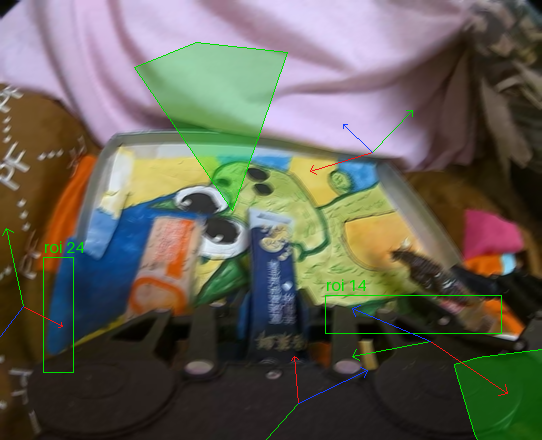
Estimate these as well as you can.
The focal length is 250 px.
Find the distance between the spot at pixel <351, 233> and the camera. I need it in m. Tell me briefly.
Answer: Roughly 0.257 m.
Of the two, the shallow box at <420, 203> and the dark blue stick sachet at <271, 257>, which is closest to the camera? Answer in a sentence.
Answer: That's the dark blue stick sachet.
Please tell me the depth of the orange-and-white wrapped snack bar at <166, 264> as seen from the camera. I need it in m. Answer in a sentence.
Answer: I'd say 0.140 m.
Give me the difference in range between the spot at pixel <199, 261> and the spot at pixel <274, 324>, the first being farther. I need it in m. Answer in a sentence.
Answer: It's 0.055 m farther away.
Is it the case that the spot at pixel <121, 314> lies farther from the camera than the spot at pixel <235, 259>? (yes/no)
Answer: No.
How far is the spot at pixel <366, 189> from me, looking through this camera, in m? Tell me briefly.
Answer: Approximately 0.320 m.
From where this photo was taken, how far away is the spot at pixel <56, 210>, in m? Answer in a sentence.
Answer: That's 0.152 m.
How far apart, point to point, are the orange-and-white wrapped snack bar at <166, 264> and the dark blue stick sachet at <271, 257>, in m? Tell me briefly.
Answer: About 0.063 m.
